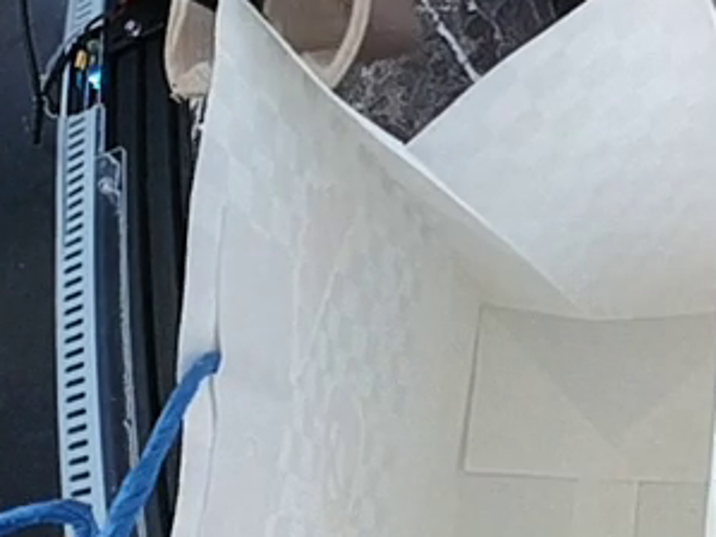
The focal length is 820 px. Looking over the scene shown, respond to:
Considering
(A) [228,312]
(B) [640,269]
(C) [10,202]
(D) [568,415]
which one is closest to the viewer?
(A) [228,312]

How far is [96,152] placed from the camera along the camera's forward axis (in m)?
0.61

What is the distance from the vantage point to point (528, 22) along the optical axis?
49.1 cm

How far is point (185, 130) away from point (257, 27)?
36.8cm

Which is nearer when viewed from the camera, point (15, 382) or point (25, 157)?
point (15, 382)

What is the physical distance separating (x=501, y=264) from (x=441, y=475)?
107 millimetres

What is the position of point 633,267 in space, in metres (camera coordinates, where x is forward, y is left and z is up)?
(0.336, -0.117, -0.001)

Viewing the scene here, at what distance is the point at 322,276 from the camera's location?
0.888ft

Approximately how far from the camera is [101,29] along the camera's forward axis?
26.06 inches

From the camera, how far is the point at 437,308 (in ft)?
1.21

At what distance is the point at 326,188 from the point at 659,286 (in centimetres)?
17.3

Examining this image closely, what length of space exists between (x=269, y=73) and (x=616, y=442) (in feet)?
0.85

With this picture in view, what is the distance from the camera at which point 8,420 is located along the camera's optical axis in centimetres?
55.8

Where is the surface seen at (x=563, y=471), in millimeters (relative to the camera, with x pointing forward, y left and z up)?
(392, -101, -102)

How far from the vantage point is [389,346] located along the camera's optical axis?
325mm

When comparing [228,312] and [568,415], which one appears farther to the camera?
[568,415]

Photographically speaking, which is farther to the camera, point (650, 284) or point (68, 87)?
point (68, 87)

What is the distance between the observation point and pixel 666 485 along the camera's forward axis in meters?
0.37

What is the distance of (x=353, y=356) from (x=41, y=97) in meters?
0.49

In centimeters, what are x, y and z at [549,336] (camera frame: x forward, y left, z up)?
(41.8, -9.9, -3.6)

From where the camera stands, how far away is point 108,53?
0.65 meters

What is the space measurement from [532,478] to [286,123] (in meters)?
0.24

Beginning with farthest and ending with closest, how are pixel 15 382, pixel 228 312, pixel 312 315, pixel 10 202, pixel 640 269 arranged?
1. pixel 10 202
2. pixel 15 382
3. pixel 640 269
4. pixel 312 315
5. pixel 228 312
